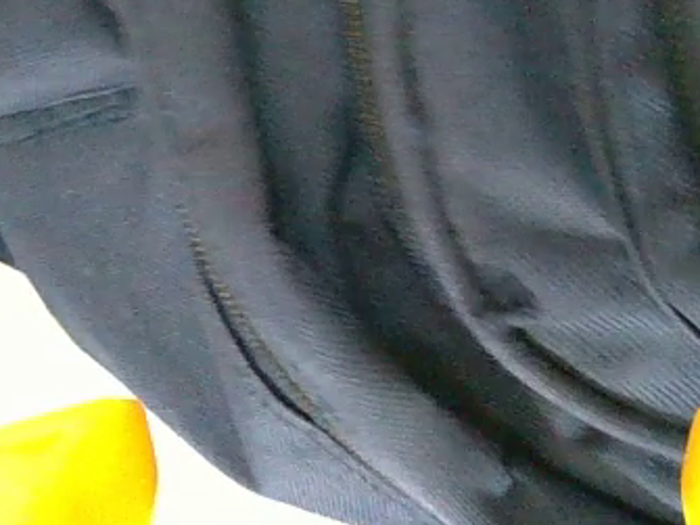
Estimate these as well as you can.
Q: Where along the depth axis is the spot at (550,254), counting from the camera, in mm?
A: I'd estimate 125 millimeters.
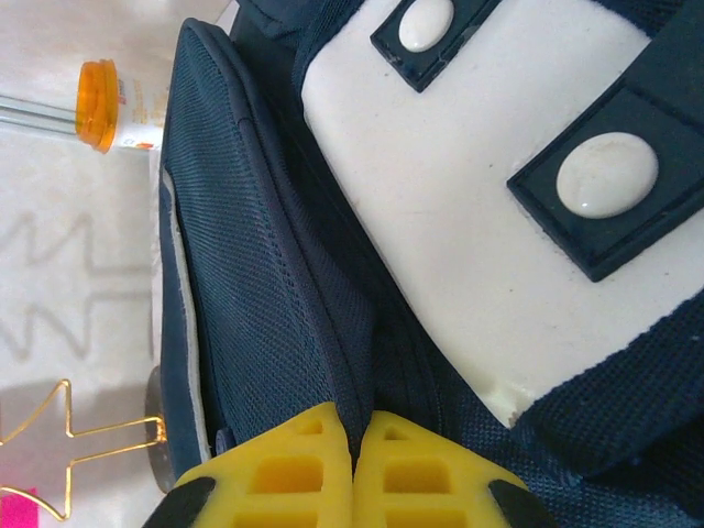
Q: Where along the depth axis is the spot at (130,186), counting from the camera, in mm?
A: I'd estimate 714 millimeters.
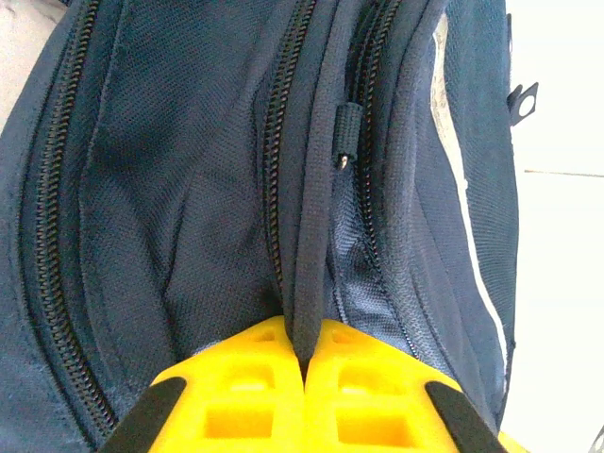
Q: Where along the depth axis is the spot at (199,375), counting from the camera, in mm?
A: I'd estimate 65 millimeters.
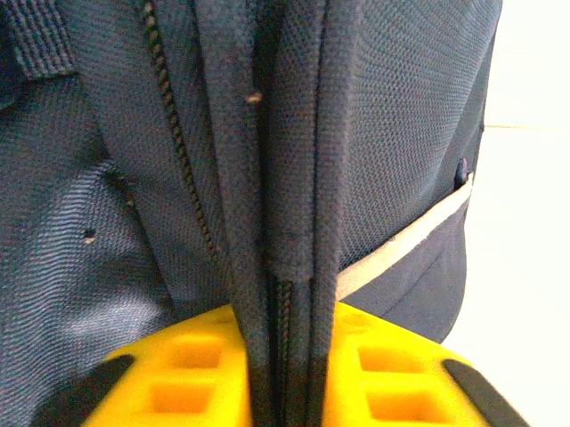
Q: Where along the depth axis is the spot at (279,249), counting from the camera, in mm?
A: I'd estimate 64 millimeters.
